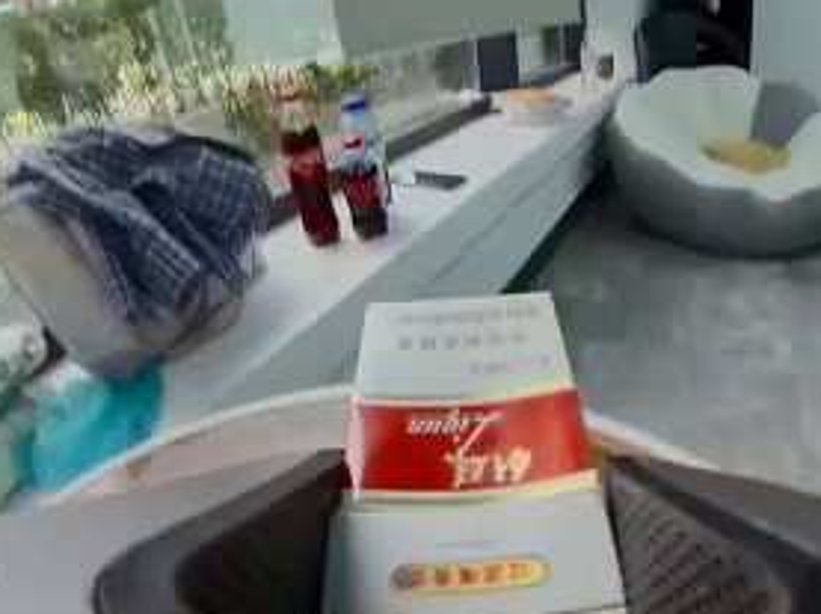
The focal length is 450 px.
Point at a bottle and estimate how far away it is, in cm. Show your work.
Position in the image: (303, 161)
Opposite edges: (286, 86), (326, 244)
Apparent span = √((326 - 286)² + (244 - 86)²) = 163 px
Physical span ≈ 24.7 cm
Distance from the camera = focal length · physical span / apparent span = 450 · 24.7 / 163 = 68.2 cm
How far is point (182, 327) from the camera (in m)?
0.474
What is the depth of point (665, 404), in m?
0.816
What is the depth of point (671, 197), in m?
1.264
